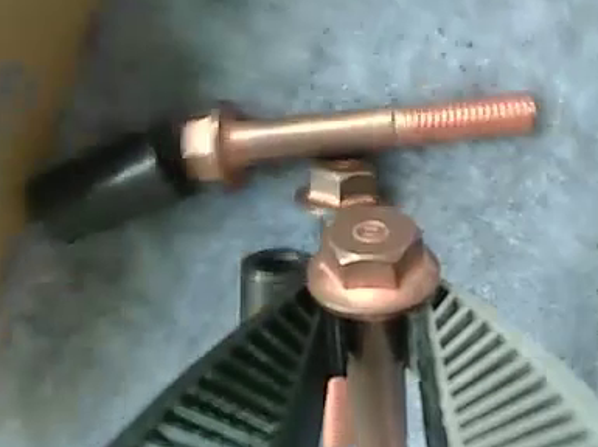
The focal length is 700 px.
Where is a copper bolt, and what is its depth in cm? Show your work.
Position in the image: (222, 143)
Endpoints: (182, 146), (529, 133)
Size in the image = √((529 - 182)² + (146 - 133)²) = 347 px
True size ≈ 8.0 cm
Depth = focal length × true size / size in the image = 700 × 8.0 / 347 = 16.1 cm
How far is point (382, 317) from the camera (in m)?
0.116
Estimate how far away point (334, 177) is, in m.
0.163
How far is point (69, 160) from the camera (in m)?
0.177
